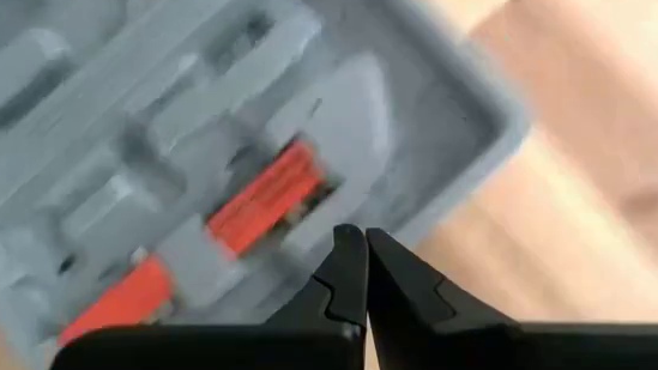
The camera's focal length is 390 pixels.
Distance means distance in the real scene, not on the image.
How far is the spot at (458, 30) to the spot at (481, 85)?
~3.6 cm.

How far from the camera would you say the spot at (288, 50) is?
~15.1 cm.

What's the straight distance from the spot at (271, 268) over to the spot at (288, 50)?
~8.5 cm.

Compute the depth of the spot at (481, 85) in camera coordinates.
~14.3 cm.

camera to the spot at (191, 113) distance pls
~15.9 cm.

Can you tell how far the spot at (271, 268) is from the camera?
~15.0 cm.

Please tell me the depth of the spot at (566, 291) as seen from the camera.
~15.4 cm.

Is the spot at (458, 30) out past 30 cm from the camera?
No.

